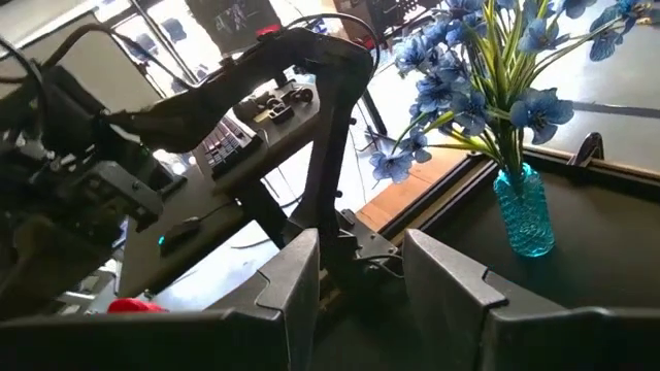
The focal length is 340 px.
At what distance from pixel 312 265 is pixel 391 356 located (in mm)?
422

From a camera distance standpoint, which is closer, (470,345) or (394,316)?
(470,345)

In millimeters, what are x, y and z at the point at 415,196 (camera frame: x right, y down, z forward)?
(152, 20, 643)

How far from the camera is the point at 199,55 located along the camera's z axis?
3125mm

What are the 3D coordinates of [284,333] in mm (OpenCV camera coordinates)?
(-9, 25, 56)

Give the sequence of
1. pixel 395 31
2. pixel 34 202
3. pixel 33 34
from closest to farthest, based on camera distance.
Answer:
1. pixel 34 202
2. pixel 395 31
3. pixel 33 34

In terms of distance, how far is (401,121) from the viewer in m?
2.724

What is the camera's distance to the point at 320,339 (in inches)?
20.19

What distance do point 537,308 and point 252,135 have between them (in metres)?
0.856

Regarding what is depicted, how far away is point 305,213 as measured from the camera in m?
0.487

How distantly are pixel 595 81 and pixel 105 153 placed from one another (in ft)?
8.305

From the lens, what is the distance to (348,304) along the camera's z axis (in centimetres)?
53.7

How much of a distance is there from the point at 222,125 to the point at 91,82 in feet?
6.688

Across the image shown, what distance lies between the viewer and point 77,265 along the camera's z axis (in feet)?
0.832

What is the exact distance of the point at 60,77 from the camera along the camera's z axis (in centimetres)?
30.7

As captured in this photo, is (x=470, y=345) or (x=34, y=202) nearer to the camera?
(x=470, y=345)

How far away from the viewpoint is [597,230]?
17.23 inches
